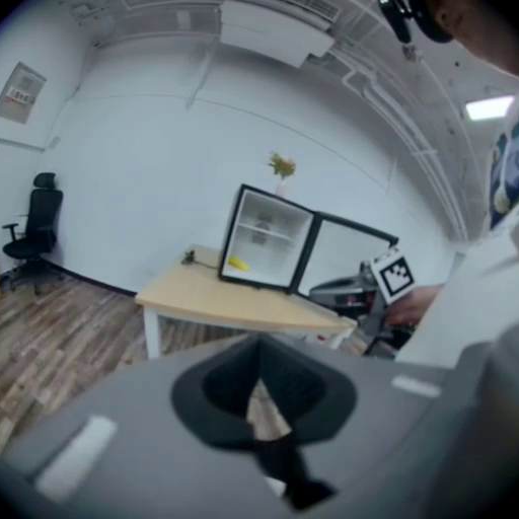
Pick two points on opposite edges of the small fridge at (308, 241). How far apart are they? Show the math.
Real span ≈ 44.2 cm
Edge pixels: (292, 292), (318, 212)
Span in pixels = √((318 − 292)² + (292 − 212)²) = 84 px
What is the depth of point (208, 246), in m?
1.41
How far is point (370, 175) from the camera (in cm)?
159.1
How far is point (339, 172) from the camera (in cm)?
148.8
